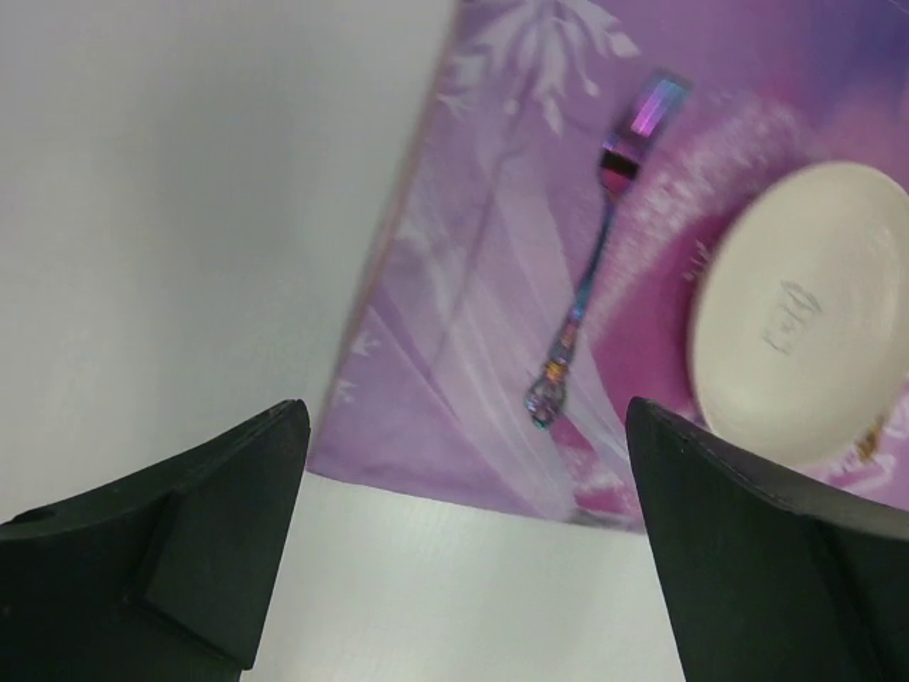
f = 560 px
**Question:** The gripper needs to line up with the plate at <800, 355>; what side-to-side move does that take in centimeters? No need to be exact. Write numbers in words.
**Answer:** Twenty-three centimetres to the right

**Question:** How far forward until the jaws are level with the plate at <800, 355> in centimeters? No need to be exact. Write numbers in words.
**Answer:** Sixteen centimetres

